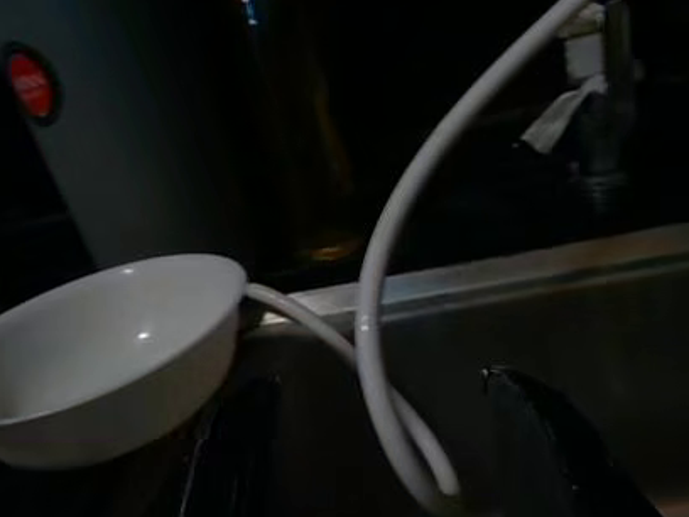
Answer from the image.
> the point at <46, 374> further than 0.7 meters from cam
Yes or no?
No
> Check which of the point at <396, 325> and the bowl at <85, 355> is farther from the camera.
The point at <396, 325>
